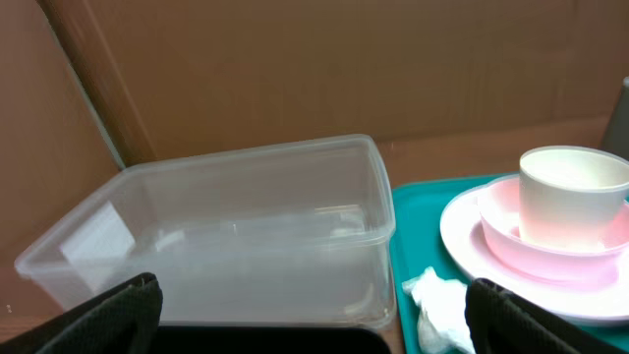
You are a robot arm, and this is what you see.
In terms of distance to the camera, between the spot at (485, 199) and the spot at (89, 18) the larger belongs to the spot at (89, 18).
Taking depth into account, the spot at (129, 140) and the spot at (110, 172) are three inches apart.
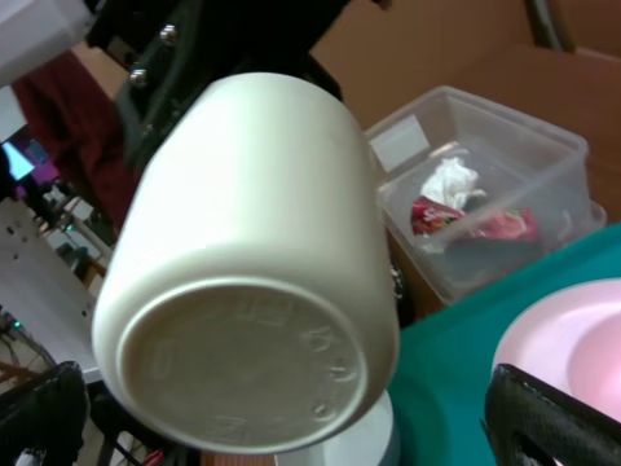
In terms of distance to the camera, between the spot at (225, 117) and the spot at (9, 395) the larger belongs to the spot at (225, 117).
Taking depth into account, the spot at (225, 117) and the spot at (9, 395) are three inches apart.
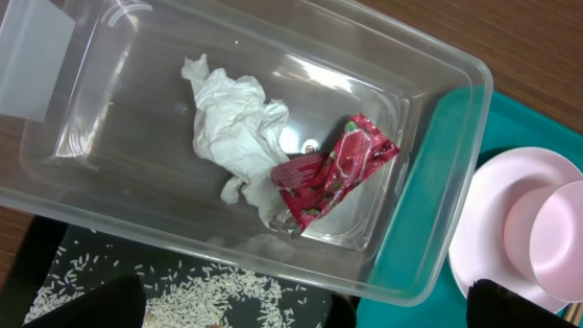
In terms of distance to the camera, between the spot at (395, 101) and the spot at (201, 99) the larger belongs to the spot at (395, 101).
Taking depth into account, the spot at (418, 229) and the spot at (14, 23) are thirteen inches apart.
